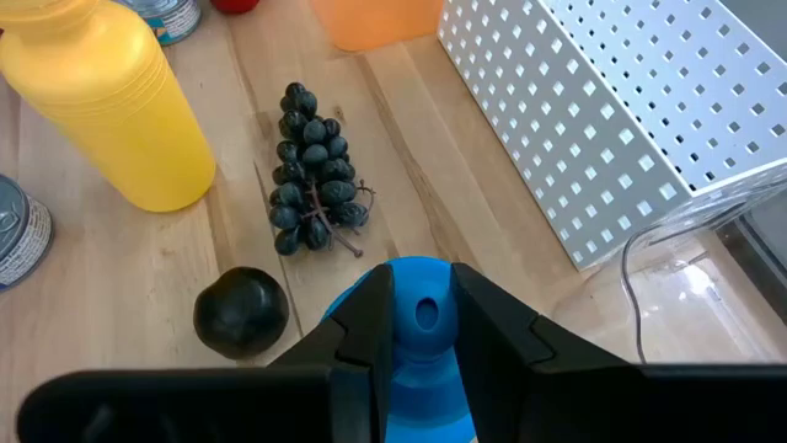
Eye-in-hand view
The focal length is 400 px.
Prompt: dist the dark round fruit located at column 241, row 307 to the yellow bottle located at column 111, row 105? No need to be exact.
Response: The dark round fruit and the yellow bottle sit about 0.13 m from each other.

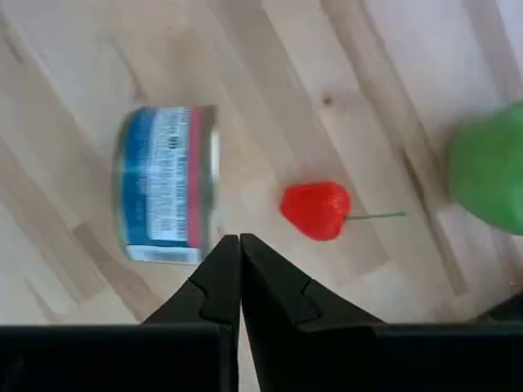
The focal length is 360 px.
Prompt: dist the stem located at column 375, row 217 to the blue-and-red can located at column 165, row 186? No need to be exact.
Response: The stem and the blue-and-red can sit about 0.16 m from each other.

